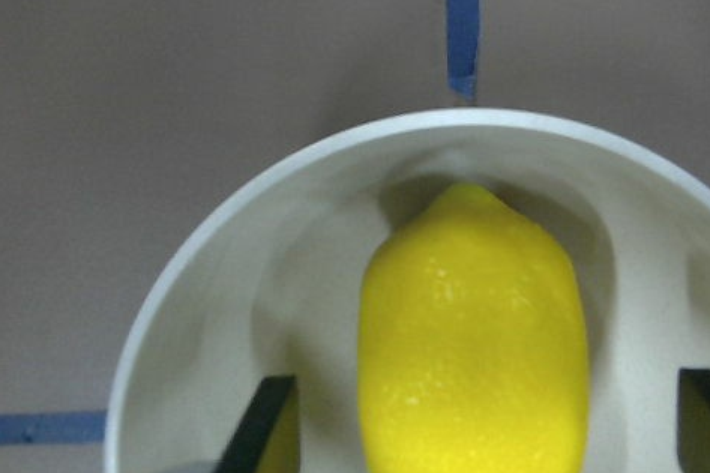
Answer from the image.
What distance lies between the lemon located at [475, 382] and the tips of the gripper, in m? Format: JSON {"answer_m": 0.004}
